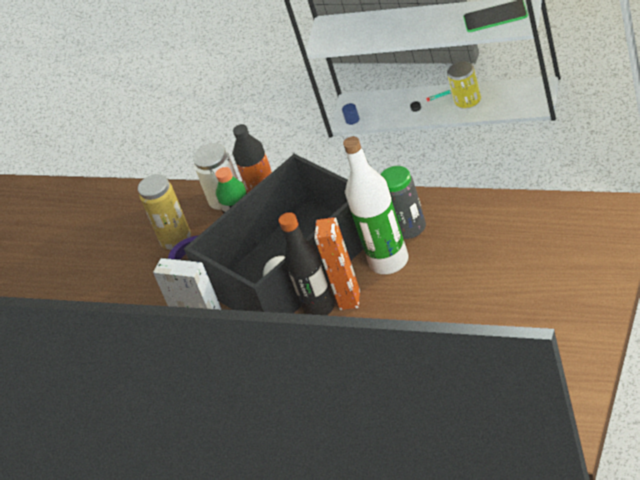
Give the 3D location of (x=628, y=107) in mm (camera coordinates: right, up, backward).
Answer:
(803, 345, -4707)

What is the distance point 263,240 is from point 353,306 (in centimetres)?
28.6

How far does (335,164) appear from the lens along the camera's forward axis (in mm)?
4835

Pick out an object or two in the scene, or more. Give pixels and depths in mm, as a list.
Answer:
- box [337, 263]: 3258 mm
- jar [404, 200]: 3360 mm

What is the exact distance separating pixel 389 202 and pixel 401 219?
0.108 m

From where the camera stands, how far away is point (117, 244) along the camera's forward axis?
3632mm

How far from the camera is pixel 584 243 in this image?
331.0cm

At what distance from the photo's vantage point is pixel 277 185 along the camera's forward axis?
11.474 feet

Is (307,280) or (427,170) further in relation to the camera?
(427,170)

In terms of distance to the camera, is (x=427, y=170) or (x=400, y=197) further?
(x=427, y=170)

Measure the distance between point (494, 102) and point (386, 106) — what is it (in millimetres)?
302

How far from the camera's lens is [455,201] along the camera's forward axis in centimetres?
347.6

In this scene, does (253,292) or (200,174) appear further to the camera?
(200,174)

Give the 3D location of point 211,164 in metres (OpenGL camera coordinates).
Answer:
(-0.212, 0.148, -3.541)

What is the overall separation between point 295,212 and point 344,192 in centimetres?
15.8

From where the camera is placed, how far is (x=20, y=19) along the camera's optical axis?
571.1 cm

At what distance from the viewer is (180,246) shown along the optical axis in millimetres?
3544

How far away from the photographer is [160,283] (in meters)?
3.330
